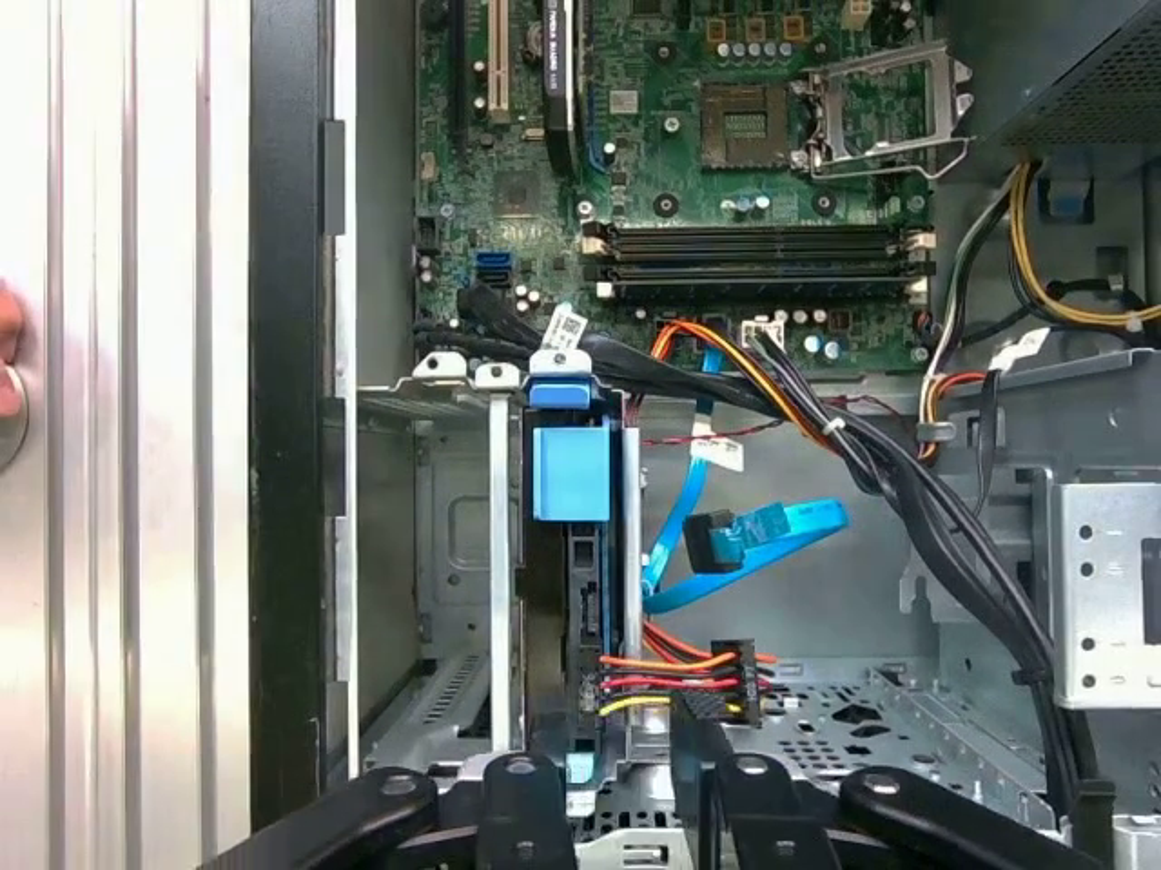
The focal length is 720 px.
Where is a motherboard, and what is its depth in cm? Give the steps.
Position in the image: (614, 158)
Opposite edges: (418, 189), (929, 189)
Apparent size = 929 - 418 = 511 px
Real size ≈ 24.3 cm
Depth = focal length * real size / apparent size = 720 * 24.3 / 511 = 34.2 cm
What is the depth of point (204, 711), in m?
0.366
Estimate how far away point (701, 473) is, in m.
0.289
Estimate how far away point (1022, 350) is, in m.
0.263
